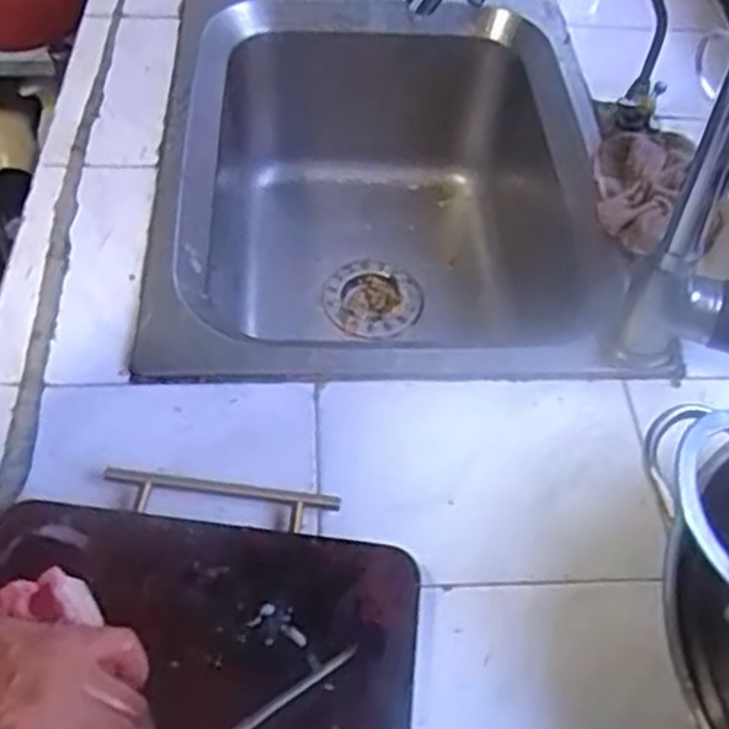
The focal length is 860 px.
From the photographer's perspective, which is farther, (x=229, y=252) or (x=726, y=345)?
(x=229, y=252)

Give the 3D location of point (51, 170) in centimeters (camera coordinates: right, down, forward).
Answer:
(-26.3, -16.3, 71.3)

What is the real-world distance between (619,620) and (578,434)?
12.4 cm

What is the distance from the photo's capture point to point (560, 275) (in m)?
0.892

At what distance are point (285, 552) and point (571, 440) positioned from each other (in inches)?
8.25

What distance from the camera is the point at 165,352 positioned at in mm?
613

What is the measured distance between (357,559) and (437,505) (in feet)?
0.236

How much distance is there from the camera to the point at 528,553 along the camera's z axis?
1.801ft

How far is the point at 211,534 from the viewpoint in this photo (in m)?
0.523

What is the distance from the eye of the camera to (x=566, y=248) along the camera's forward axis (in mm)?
910

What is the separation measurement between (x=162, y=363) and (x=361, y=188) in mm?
458

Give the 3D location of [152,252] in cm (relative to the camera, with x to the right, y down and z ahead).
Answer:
(-16.5, -8.7, 66.3)

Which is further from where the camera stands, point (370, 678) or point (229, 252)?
point (229, 252)

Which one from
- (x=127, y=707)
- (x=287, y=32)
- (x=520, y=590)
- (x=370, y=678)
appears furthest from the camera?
(x=287, y=32)

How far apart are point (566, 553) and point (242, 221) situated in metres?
0.547

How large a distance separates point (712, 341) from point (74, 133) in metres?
0.555

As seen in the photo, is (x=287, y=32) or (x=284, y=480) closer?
(x=284, y=480)

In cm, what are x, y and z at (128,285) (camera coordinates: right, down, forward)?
(-17.8, -6.0, 64.9)

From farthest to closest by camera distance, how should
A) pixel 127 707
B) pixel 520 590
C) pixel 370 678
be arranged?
pixel 520 590 → pixel 370 678 → pixel 127 707

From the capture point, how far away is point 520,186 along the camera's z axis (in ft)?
3.173

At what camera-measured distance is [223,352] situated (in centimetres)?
61.8

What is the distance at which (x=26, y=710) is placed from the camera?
372 mm

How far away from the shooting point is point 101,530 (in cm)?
51.7
